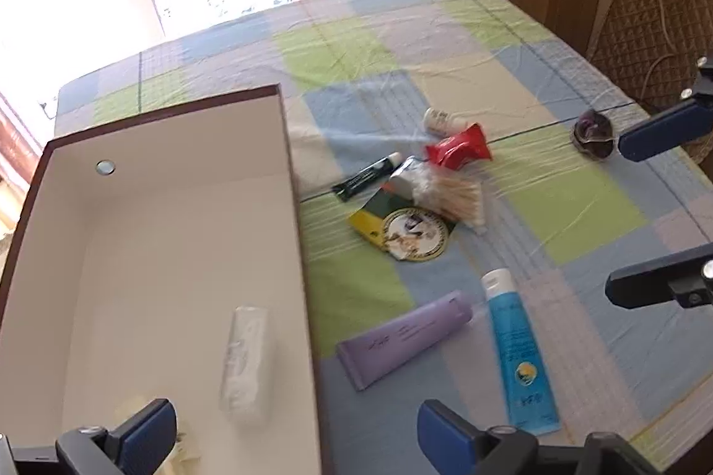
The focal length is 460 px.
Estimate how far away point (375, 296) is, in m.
0.409
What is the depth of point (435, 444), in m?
0.123
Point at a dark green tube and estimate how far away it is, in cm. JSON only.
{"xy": [366, 178], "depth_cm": 47.2}
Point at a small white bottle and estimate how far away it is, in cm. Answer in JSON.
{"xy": [442, 120], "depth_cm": 47.9}
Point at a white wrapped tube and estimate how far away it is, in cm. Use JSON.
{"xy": [244, 358], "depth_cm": 33.7}
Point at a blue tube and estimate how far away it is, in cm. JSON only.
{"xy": [516, 358], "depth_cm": 34.2}
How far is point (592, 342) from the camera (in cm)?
35.1
